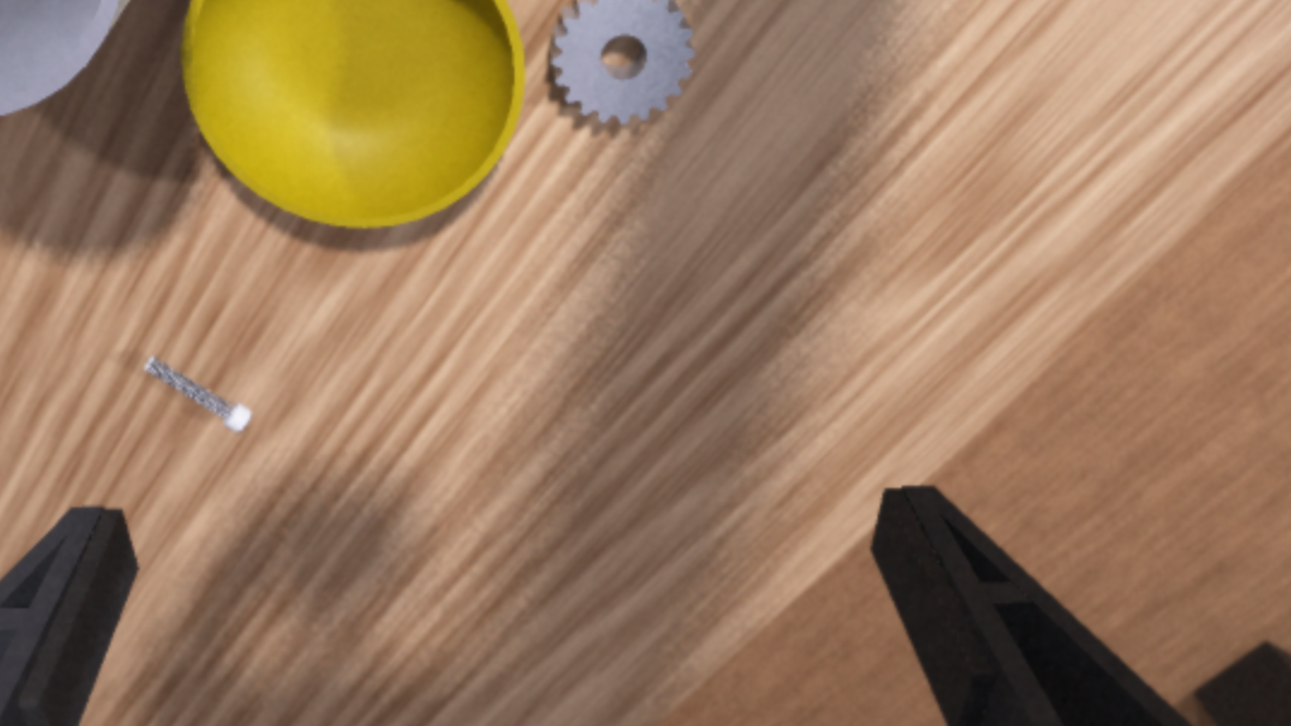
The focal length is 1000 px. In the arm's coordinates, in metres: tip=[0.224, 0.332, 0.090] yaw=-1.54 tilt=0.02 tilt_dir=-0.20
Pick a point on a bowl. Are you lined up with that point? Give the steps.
Bowl: at (352, 63)
Spot straight below the gripper: (490, 53)
Offset right in the image ≈ -0.042 m
Offset up in the image ≈ -0.006 m
Image right, in the arm's axes = (cos(yaw), sin(yaw)) = (cos(-1.54), sin(-1.54)) = (0.031, -1.000)
Image up, in the arm's axes = (-sin(yaw), cos(yaw)) = (1.000, 0.031)
Move = offset right × image right + offset up × image up = -0.042 × (0.031, -1.000) + (-0.006) × (1.000, 0.031) = (-0.007, 0.042) m
Goal = tip + move = (0.224, 0.332) + (-0.007, 0.042) = (0.217, 0.374) m
Distance to move = √((-0.007)² + 0.042²) = 0.043 m
Lined up (within 0.02 m)? 0.043 ≥ 0.02, so no
